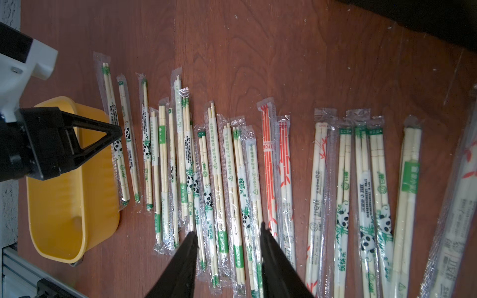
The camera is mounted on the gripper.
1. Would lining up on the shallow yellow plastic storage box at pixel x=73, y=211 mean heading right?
No.
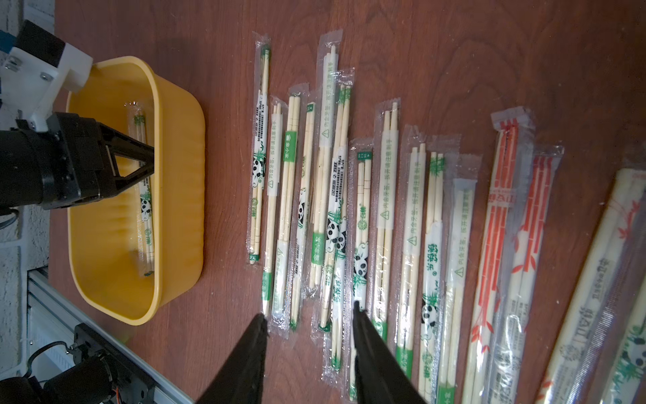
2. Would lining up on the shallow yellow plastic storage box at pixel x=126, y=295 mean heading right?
No.
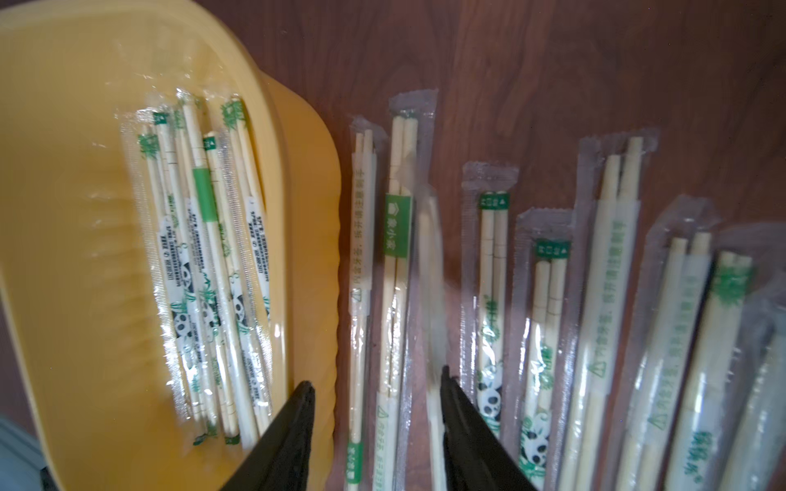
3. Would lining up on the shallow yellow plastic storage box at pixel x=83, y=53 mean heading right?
No.
